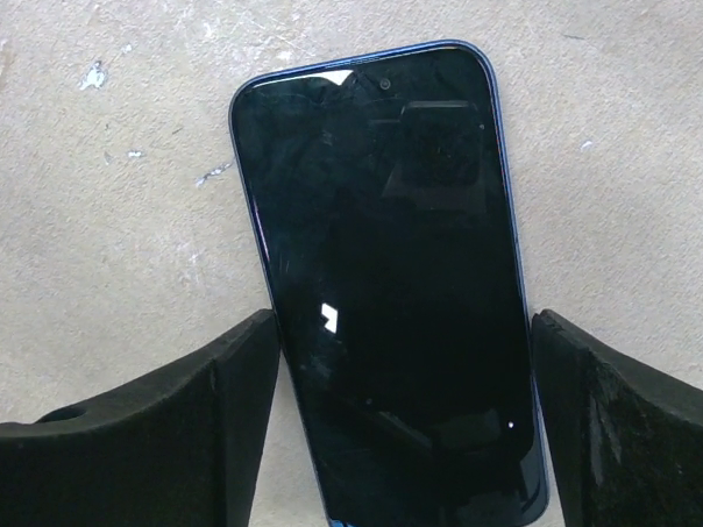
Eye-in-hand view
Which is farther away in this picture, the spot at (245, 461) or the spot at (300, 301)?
The spot at (300, 301) is more distant.
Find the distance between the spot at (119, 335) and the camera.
0.163 metres or so.
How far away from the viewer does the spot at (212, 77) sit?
0.145 metres or so.
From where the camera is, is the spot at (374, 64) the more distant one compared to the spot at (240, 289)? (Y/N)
N.
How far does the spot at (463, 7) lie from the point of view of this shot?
Roughly 0.133 metres.
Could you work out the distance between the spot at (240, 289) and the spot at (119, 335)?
Roughly 0.041 metres in a straight line.
